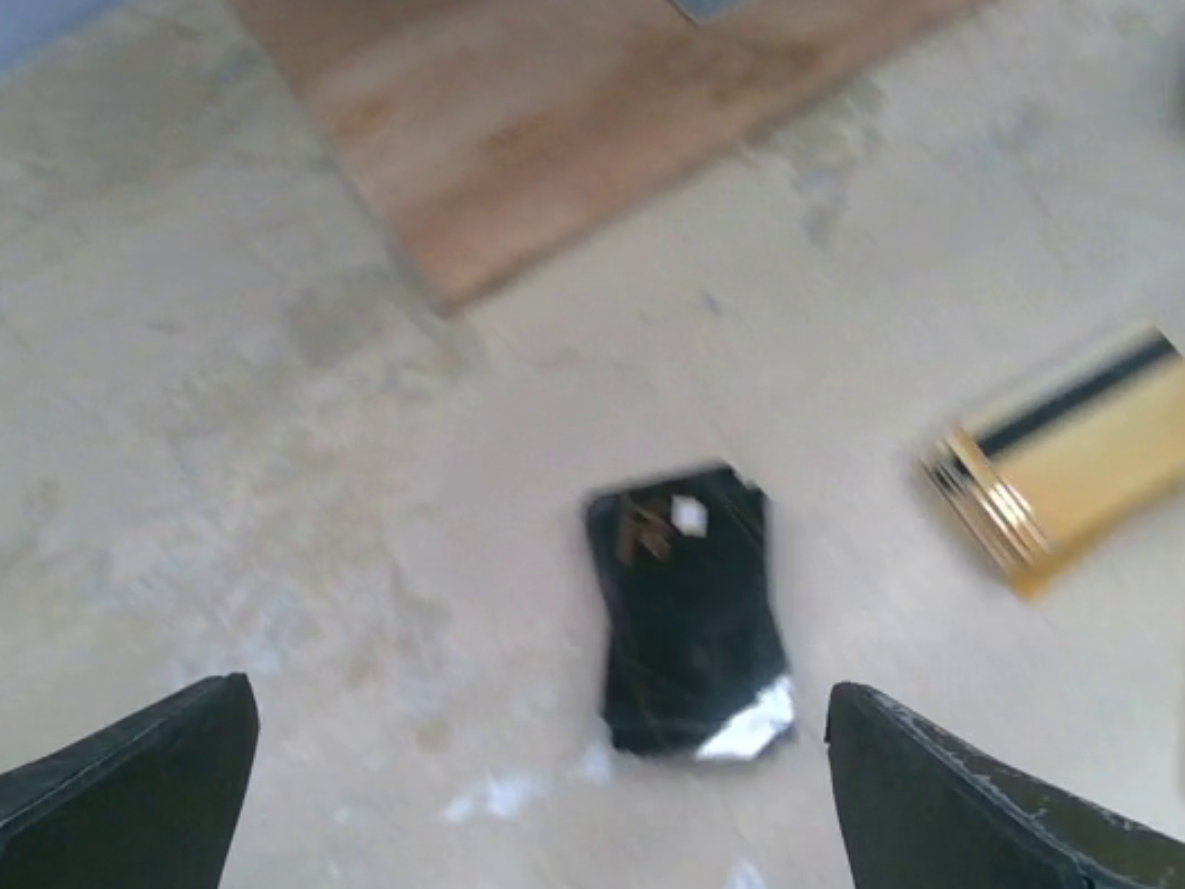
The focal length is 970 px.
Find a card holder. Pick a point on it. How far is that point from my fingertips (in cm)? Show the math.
Where the fingertips would meet: at (535, 705), depth ≈ 14.8 cm
Card holder: at (1058, 459), depth ≈ 34.3 cm
Ahead = object depth − fingertip depth = 34.3 − 14.8 = 19.5 cm
Right of the fingertips ≈ 17.6 cm
Down from the fingertips ≈ -5.6 cm
Total distance = √(ahead² + right² + down²) = √(19.5² + 17.6² + (-5.6)²) = 26.9 cm
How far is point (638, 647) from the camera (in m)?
0.328
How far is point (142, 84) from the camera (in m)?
0.470
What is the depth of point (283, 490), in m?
0.394
